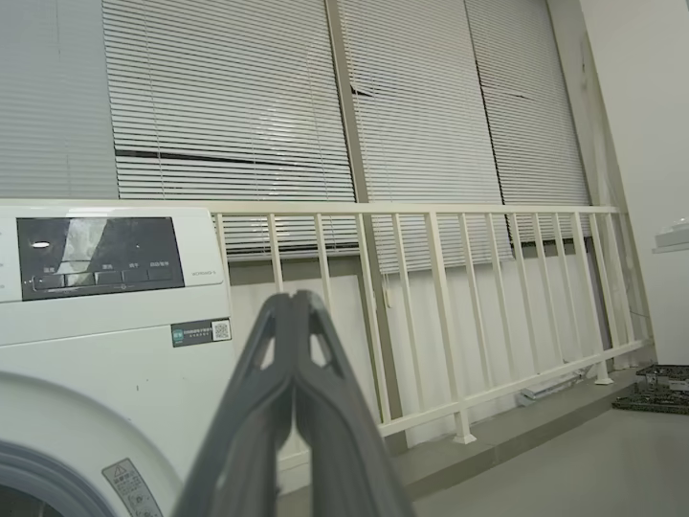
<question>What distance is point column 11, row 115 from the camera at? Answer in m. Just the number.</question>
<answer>1.130</answer>
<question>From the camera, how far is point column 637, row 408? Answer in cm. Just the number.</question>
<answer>222.2</answer>
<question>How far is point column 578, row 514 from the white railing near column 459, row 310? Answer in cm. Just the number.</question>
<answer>75.5</answer>
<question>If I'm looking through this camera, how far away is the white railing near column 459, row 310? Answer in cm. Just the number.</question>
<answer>192.3</answer>
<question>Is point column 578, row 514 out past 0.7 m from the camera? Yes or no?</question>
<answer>Yes</answer>
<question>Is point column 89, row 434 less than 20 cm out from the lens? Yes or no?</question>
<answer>No</answer>
